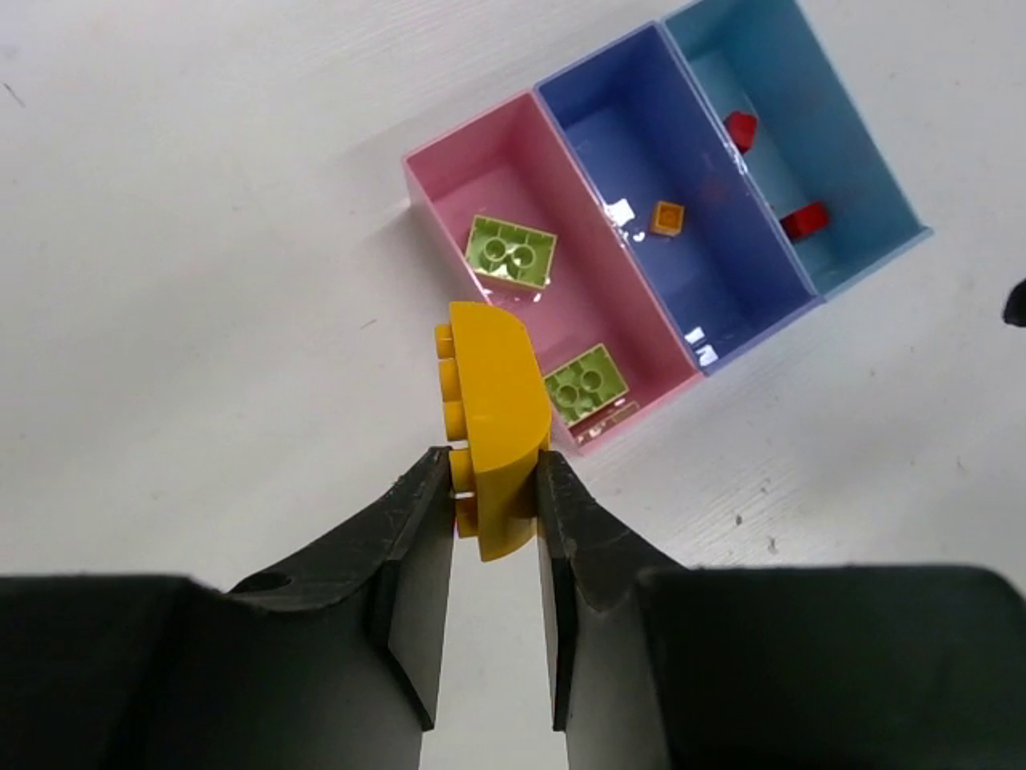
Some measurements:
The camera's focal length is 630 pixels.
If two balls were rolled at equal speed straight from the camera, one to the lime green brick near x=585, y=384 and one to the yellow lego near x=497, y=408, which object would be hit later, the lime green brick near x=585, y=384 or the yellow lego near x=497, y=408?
the lime green brick
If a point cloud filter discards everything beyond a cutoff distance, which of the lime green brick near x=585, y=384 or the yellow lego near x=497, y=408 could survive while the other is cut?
the yellow lego
